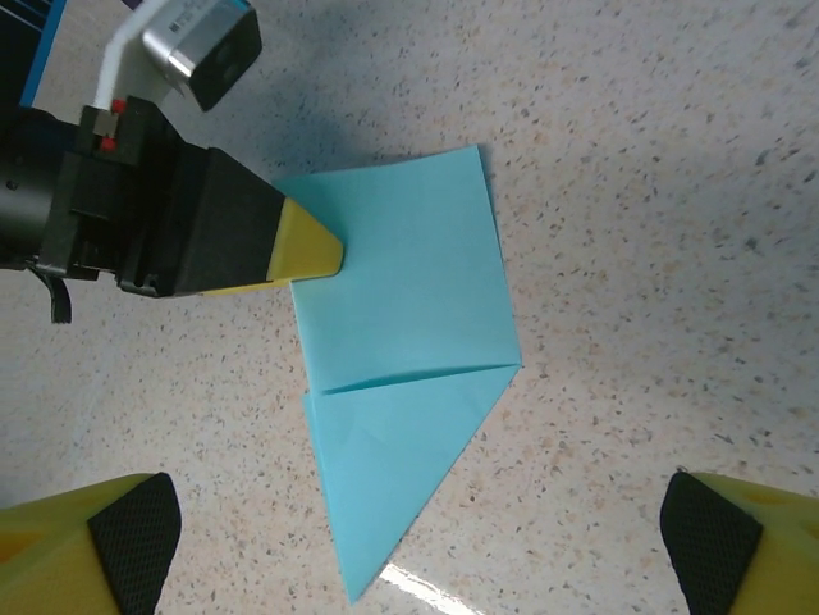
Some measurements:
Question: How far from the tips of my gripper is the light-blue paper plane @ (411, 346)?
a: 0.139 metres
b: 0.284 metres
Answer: a

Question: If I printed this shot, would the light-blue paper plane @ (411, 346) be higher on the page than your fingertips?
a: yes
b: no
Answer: a

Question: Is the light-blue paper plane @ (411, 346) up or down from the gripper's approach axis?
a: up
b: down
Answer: b

